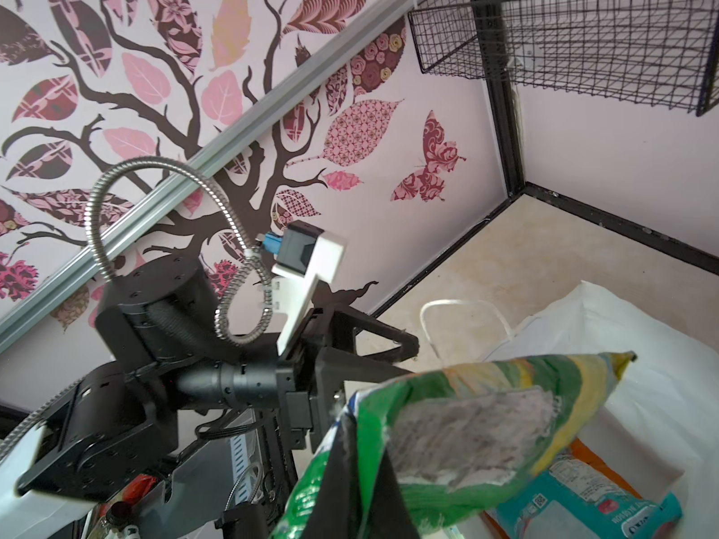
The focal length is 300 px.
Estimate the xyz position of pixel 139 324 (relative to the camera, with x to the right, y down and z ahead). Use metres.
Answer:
(-0.149, 0.035, 0.205)

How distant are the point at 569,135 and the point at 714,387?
0.477m

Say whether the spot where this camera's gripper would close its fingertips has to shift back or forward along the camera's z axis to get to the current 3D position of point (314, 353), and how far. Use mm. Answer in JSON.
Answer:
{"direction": "forward", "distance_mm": 139}

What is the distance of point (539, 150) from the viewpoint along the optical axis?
62.9cm

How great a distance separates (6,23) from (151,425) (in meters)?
0.430

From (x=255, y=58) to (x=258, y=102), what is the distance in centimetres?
5.4

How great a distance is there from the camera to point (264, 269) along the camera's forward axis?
0.230 meters

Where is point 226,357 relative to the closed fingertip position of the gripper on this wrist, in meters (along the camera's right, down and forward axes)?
(-0.101, 0.017, 0.139)

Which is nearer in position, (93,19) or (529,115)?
(93,19)

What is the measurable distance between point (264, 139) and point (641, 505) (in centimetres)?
59.5

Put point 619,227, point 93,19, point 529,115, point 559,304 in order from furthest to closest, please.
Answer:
point 529,115, point 619,227, point 93,19, point 559,304

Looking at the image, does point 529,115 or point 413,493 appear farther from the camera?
point 529,115

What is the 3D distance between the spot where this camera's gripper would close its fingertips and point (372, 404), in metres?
0.017

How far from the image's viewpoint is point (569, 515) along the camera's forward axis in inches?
11.97

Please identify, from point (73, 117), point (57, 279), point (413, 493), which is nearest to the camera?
point (413, 493)

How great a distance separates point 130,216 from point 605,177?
78.0 centimetres

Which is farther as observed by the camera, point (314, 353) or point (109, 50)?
point (109, 50)

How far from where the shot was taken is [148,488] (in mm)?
707

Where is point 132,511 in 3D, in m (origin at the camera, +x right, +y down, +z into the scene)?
(-0.496, 0.494, 0.680)

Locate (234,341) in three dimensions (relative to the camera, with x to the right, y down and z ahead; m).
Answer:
(-0.100, 0.053, 0.243)

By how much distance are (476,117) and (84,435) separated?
0.711m

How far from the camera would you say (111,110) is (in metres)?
0.380

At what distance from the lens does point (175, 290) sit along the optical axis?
206mm

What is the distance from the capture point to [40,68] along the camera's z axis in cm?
33.7

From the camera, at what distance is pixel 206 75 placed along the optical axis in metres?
0.401

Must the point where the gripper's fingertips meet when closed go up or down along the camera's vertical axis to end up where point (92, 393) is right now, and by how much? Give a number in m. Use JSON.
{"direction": "down", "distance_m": 0.042}

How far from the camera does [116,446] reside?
21.6 centimetres
